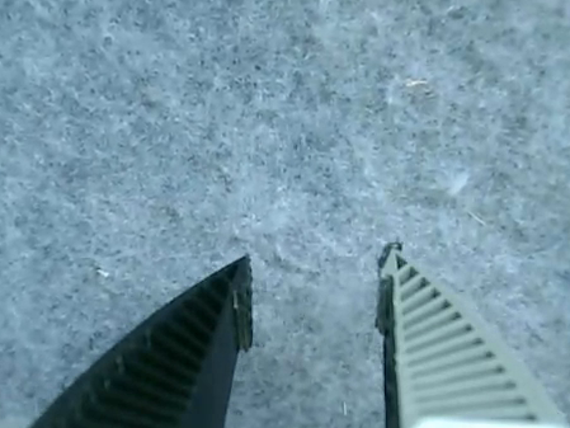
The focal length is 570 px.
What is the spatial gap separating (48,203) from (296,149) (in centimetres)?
6.4

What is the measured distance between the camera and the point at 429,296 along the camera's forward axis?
106 millimetres

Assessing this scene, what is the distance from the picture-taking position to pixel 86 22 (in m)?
0.13

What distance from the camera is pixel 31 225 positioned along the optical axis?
147 millimetres

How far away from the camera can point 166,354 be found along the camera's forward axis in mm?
102

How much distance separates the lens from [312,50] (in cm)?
13.3

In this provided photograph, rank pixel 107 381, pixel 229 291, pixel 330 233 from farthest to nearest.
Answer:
pixel 330 233
pixel 229 291
pixel 107 381

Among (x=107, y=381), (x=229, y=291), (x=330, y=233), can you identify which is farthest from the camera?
(x=330, y=233)

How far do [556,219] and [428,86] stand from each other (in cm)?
4.5

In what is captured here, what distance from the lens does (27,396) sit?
0.521 feet

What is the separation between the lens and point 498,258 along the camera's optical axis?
5.62 inches

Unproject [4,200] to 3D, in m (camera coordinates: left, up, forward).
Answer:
(0.071, 0.004, 0.146)

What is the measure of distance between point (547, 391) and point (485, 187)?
5.8cm

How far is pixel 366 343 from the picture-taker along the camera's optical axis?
15.0cm

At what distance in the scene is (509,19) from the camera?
5.08 inches

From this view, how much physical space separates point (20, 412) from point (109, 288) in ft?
0.15

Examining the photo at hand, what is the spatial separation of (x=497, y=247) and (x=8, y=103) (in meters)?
0.12

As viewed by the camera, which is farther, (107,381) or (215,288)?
(215,288)

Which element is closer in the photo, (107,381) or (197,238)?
(107,381)

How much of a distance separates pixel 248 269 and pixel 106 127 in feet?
0.16

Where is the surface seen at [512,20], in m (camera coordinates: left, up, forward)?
(-0.051, 0.044, 0.129)

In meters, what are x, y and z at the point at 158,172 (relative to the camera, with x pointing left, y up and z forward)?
(0.031, 0.010, 0.142)
